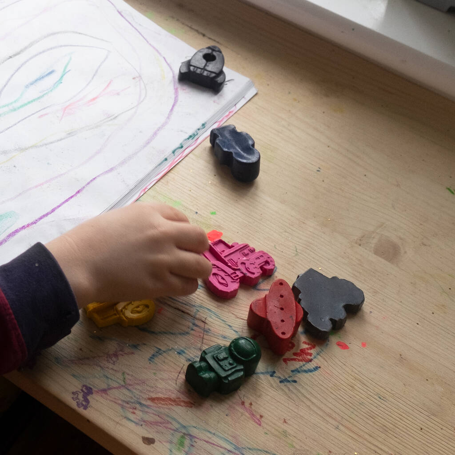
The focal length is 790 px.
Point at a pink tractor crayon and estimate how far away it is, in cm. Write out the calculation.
Pixel: (235, 267)
Edge pixels: (205, 281), (273, 260)
Span in pixels = √((273 − 205)² + (281 − 260)²) = 71 px
Physical span ≈ 4.3 cm
Distance from the camera = focal length × physical span ÷ span in pixels = 790 × 4.3 ÷ 71 = 47.8 cm
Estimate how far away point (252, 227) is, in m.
0.509
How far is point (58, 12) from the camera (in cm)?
61.9
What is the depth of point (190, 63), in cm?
58.5
